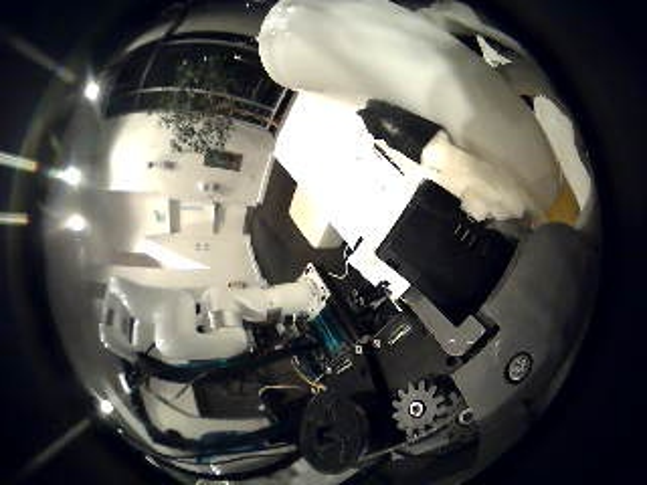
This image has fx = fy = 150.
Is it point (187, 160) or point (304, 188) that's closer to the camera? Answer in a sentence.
Of the two, point (187, 160) and point (304, 188), the one nearest the camera is point (304, 188).
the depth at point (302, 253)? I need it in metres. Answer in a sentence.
In this image, the depth of point (302, 253) is roughly 1.96 meters.
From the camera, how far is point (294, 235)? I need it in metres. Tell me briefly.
The image puts point (294, 235) at a depth of 2.16 meters.
